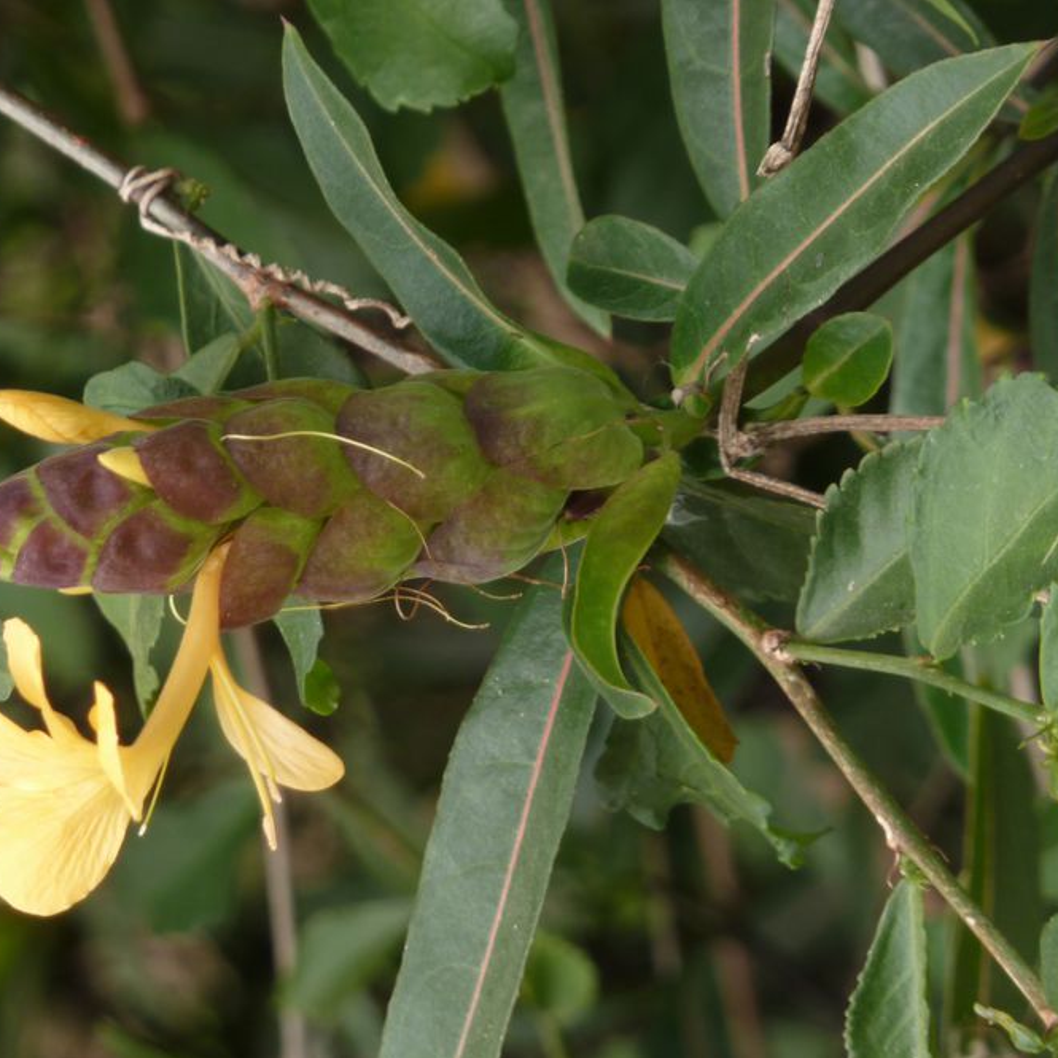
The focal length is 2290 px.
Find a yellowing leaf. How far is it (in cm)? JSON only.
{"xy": [678, 667], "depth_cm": 22.3}
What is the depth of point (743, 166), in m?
0.242
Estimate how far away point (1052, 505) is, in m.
0.195
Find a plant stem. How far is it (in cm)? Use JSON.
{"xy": [863, 777], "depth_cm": 20.7}
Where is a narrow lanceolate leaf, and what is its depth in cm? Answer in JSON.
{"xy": [834, 207], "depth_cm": 20.8}
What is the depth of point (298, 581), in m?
0.199
